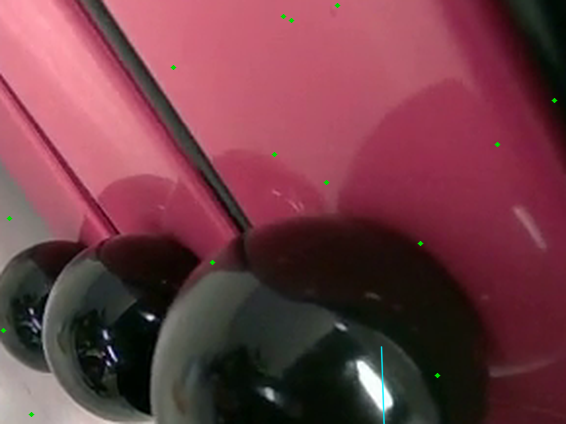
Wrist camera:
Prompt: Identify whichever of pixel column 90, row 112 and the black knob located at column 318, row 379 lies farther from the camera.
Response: Pixel column 90, row 112.

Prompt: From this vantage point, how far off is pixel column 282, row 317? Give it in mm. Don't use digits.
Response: Sixty-eight millimetres.

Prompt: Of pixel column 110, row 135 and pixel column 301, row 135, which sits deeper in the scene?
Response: Pixel column 110, row 135.

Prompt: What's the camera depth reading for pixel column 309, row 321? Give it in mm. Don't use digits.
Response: Sixty-seven millimetres.

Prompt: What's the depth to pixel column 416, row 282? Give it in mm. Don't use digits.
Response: Seventy-one millimetres.

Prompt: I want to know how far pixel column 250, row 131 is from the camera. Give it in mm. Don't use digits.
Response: Eighty-seven millimetres.

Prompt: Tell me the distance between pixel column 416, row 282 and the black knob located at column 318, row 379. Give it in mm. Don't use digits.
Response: Thirteen millimetres.

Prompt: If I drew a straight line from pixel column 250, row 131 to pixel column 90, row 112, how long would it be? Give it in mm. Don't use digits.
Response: Fifty millimetres.

